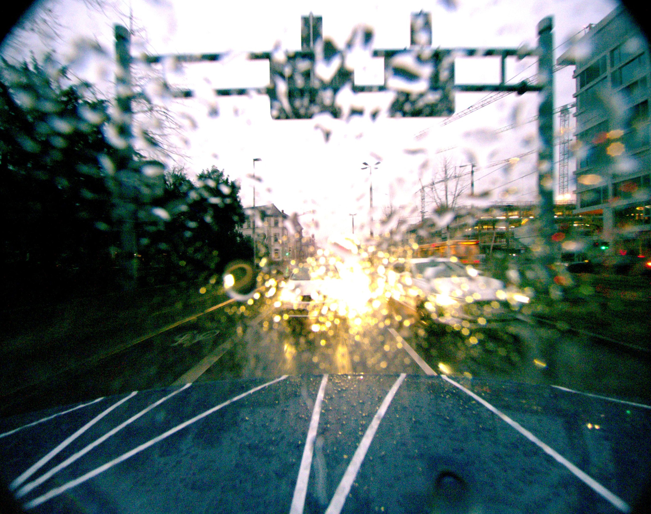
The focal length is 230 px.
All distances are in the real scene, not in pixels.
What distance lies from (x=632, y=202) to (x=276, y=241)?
5851 cm

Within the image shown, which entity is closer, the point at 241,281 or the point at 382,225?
the point at 241,281

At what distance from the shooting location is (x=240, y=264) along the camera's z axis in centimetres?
1922

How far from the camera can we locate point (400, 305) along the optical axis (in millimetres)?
6389

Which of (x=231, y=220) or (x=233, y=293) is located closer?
(x=233, y=293)

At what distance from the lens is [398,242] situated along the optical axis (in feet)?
88.4

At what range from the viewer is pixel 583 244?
51.5 meters

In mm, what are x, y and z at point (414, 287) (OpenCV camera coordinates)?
(2156, 684, 5653)

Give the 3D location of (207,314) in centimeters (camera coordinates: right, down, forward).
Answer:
(-368, 171, 706)

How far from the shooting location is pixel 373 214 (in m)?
27.0

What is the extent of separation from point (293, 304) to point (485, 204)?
7829cm

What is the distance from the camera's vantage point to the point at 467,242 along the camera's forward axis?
69.0 feet

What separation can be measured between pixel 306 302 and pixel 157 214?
4.82 metres

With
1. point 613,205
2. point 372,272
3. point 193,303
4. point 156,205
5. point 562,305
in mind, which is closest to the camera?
point 562,305

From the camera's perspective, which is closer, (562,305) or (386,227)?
(562,305)

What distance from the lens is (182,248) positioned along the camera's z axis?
10.7m

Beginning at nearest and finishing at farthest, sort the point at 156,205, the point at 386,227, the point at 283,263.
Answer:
1. the point at 156,205
2. the point at 386,227
3. the point at 283,263

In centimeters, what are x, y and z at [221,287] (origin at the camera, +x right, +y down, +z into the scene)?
(-465, 123, 1008)

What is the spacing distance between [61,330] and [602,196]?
54007 millimetres

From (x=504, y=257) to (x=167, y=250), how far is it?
63967 millimetres

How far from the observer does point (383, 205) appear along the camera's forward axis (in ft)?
69.6

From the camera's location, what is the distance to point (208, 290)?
8986 millimetres

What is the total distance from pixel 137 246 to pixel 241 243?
5.64 m
